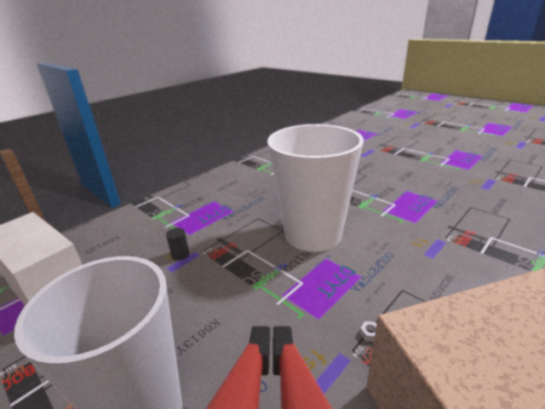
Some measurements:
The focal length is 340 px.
In the wrist camera view, aligning the jaws with the cap seen at (177, 244) takes a move of 4 inches left and 0 inches up.
Measured against the claw, the nut seen at (367, 334) lies right.
The distance from the fingertips to the cup seen at (96, 321) is 5 inches.
Relative to the jaws and in their own frame, the block seen at (33, 255) is 7 inches left, 0 inches up and 5 inches forward.
